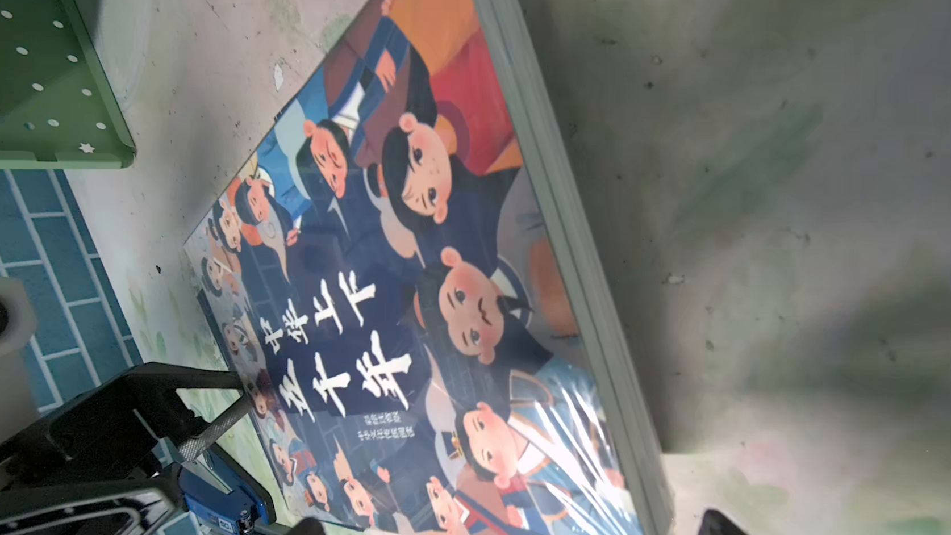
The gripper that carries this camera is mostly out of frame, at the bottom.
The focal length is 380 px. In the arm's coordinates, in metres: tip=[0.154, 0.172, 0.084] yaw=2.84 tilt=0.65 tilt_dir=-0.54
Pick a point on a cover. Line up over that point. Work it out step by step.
Cover: at (368, 250)
Going straight down, the gripper lands at: (552, 472)
Offset right in the image ≈ -0.079 m
Offset up in the image ≈ 0.054 m
Image right, in the arm's axes = (cos(yaw), sin(yaw)) = (cos(2.84), sin(2.84)) = (-0.955, 0.297)
Image up, in the arm's axes = (-sin(yaw), cos(yaw)) = (-0.297, -0.955)
Move = offset right × image right + offset up × image up = -0.079 × (-0.955, 0.297) + 0.054 × (-0.297, -0.955) = (0.059, -0.075) m
New position = tip + move = (0.154, 0.172) + (0.059, -0.075) = (0.213, 0.097) m
Distance to move = √(0.059² + (-0.075)²) = 0.095 m
Lined up already (within 0.02 m)? 0.095 ≥ 0.02, so no
